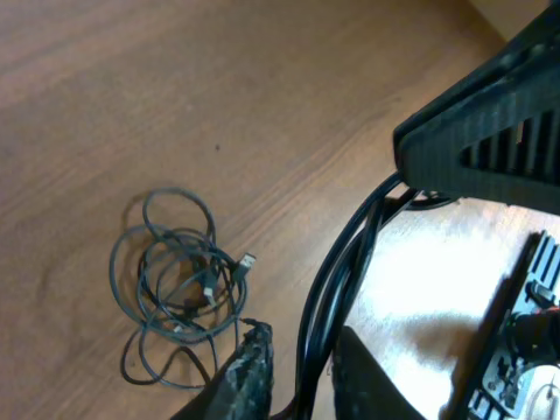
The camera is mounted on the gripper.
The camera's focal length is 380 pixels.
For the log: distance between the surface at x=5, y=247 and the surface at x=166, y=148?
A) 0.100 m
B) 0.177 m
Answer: B
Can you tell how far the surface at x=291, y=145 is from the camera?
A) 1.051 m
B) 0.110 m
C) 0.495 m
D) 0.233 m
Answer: C
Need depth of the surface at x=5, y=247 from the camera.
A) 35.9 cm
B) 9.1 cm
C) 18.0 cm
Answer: A
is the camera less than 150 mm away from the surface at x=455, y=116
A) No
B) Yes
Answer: B
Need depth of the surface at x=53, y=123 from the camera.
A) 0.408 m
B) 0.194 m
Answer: A
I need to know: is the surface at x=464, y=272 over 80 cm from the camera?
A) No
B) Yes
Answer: A
